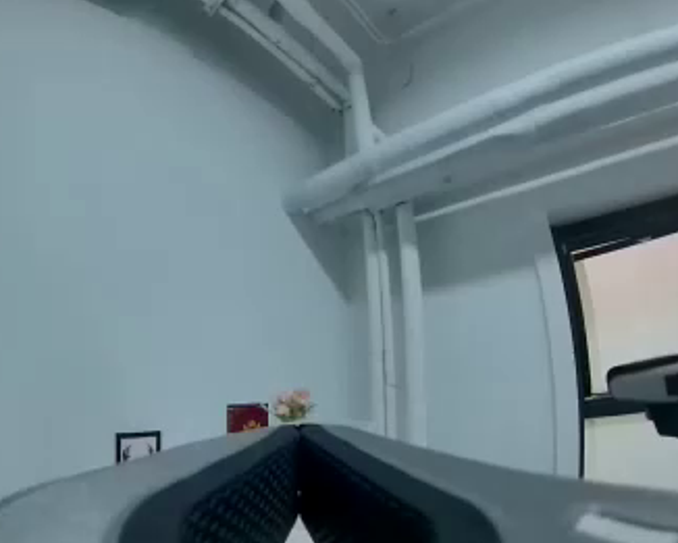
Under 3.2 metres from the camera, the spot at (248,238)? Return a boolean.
true
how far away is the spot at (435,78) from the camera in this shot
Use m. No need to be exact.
1.61 metres
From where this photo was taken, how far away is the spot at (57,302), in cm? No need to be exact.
71 centimetres
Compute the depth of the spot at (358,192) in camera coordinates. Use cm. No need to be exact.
156 centimetres
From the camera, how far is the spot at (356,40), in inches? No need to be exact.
70 inches
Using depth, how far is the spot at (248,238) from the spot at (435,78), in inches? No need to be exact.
54 inches
